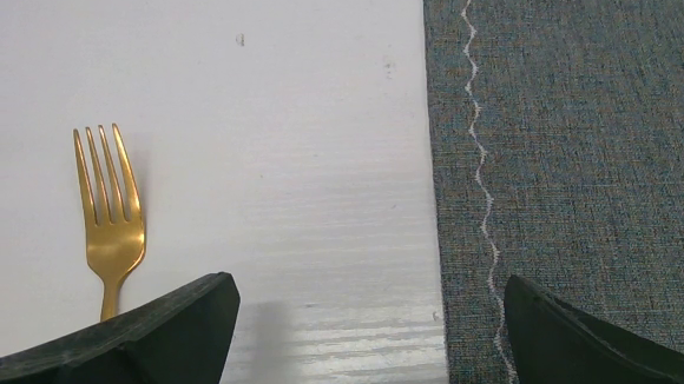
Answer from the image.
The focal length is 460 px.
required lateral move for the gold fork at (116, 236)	left
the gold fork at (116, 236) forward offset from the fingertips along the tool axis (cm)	4
